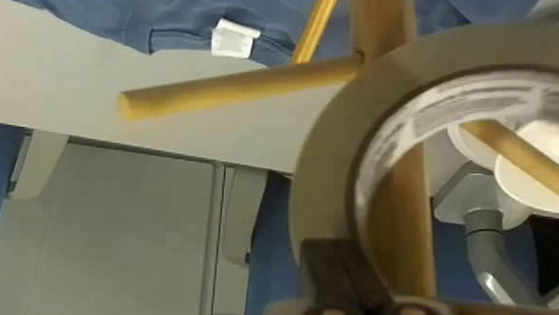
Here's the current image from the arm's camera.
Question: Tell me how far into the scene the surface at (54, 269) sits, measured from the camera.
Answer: ~159.5 centimeters

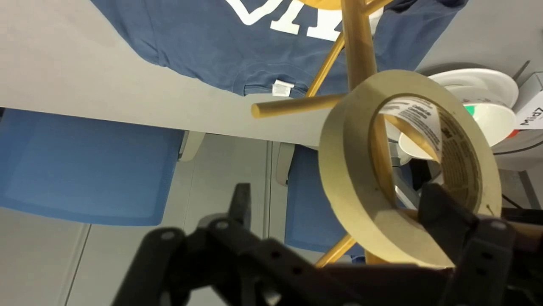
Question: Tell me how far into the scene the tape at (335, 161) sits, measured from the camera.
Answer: ~15.9 centimeters

